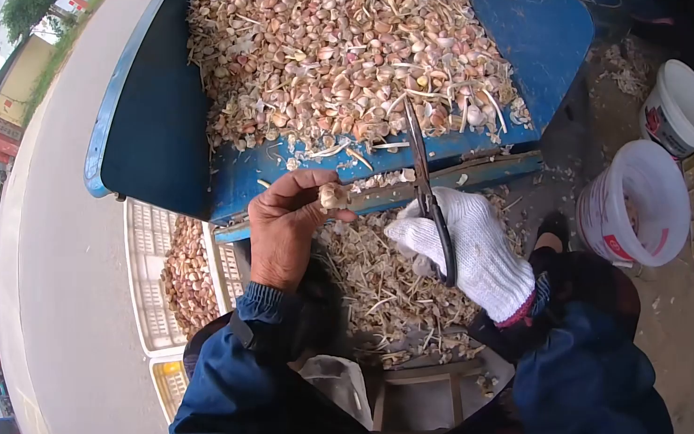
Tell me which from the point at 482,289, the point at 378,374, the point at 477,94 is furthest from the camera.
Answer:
the point at 378,374

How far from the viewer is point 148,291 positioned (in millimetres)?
708

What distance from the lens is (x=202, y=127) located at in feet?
1.827

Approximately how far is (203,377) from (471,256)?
29.6cm

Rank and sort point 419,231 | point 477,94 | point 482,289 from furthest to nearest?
point 477,94
point 419,231
point 482,289

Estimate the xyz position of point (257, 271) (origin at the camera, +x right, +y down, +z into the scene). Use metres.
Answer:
(-0.083, 0.050, 0.254)

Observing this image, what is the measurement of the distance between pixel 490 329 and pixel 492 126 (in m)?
0.307

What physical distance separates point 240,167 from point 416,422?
0.826m

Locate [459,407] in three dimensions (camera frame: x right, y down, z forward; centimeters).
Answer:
(26.8, 44.7, 53.3)

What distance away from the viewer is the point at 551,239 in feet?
1.972

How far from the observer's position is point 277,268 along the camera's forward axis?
10.01 inches

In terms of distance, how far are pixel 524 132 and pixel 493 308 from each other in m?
0.308

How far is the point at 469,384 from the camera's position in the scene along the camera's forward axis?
63.5cm

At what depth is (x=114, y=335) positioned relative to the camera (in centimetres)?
101.8

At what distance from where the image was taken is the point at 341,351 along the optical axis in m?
0.747

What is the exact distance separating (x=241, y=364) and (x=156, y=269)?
0.735 metres

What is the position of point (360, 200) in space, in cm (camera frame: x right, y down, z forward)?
(2.1, -2.6, 44.8)

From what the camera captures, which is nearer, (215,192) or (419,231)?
(419,231)

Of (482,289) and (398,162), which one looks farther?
(398,162)

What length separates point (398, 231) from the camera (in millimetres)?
250

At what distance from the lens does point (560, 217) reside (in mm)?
642

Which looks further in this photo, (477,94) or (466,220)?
(477,94)

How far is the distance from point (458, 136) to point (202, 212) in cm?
48.1
